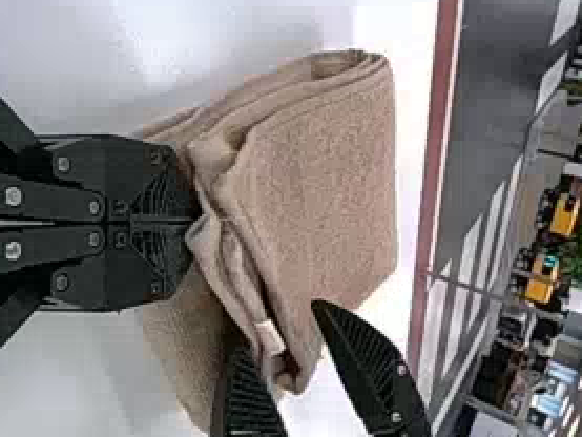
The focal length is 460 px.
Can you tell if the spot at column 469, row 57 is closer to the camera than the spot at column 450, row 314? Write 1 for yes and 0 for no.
1
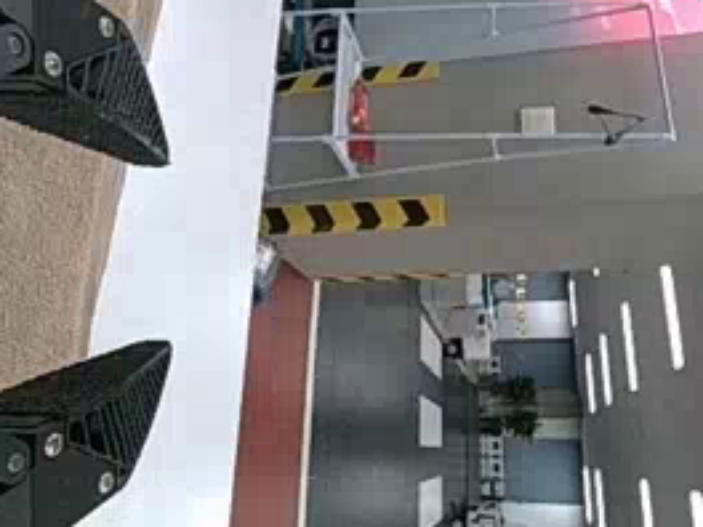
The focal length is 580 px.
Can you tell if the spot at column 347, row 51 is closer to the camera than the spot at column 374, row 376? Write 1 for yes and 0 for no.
1
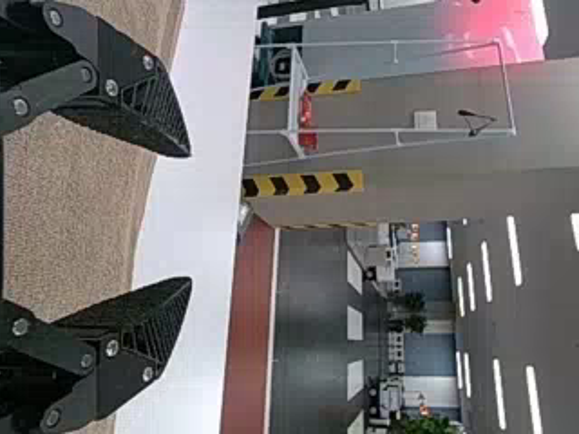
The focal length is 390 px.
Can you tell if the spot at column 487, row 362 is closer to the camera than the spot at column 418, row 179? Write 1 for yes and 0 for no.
0
